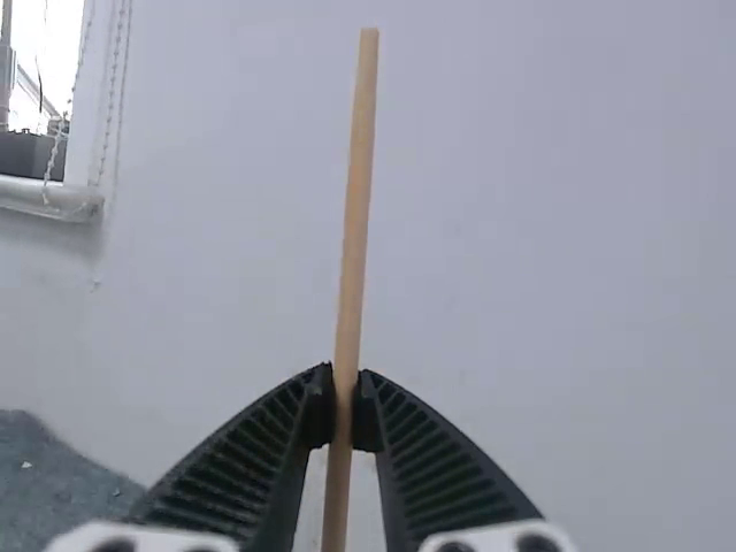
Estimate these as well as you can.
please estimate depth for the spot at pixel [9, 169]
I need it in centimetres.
about 55.7 cm
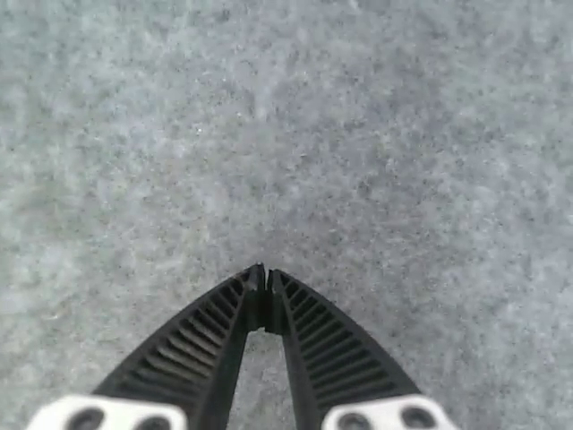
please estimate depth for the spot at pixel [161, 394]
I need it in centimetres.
about 8.2 cm
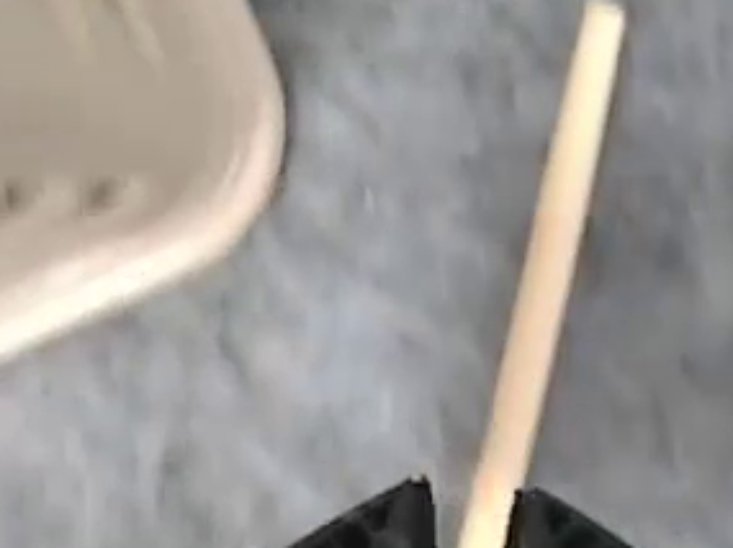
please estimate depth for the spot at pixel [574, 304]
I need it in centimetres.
about 13.7 cm
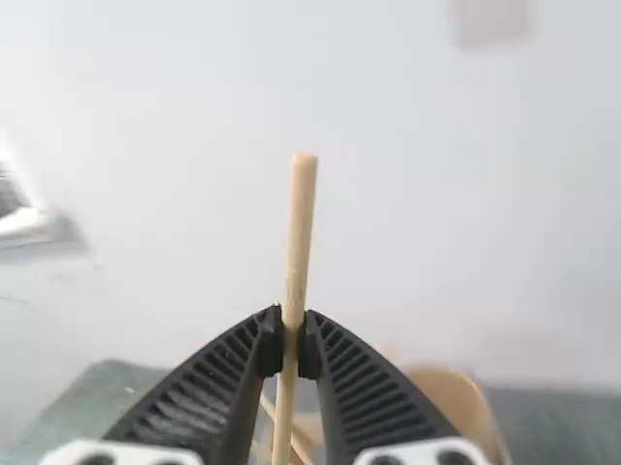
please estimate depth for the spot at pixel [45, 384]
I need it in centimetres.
about 84.3 cm
